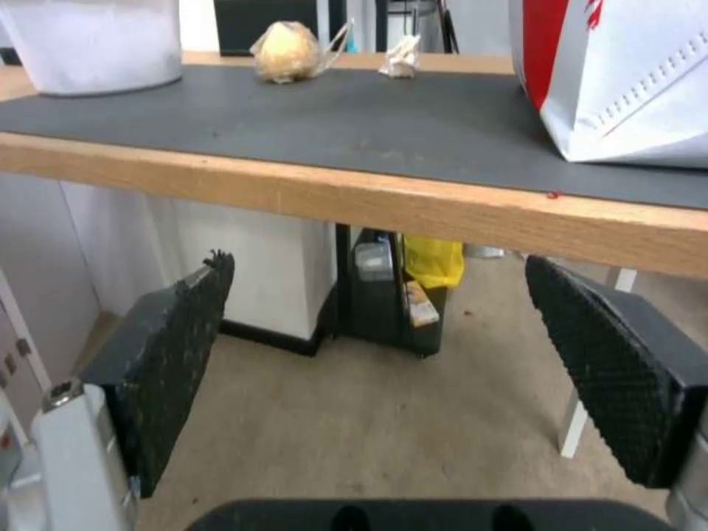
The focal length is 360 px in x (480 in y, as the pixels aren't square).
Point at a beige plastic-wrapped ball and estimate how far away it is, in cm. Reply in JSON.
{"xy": [287, 50], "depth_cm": 50.0}
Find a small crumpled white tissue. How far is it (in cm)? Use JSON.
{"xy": [400, 58], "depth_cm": 52.4}
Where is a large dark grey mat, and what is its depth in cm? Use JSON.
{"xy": [354, 125], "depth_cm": 34.2}
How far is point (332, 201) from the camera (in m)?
0.251
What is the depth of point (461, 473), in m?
0.960
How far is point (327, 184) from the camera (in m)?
0.248
